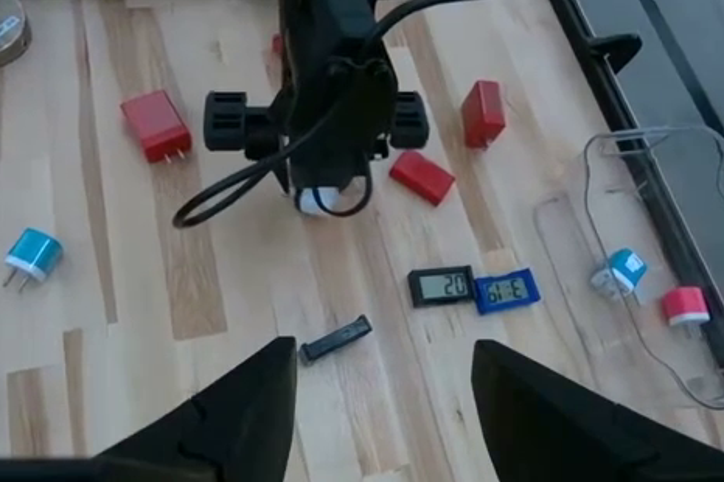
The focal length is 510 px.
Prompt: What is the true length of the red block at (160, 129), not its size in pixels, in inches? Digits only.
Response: 2.5

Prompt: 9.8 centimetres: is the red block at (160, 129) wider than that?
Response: No

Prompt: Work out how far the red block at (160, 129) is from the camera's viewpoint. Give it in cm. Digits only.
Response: 47.3

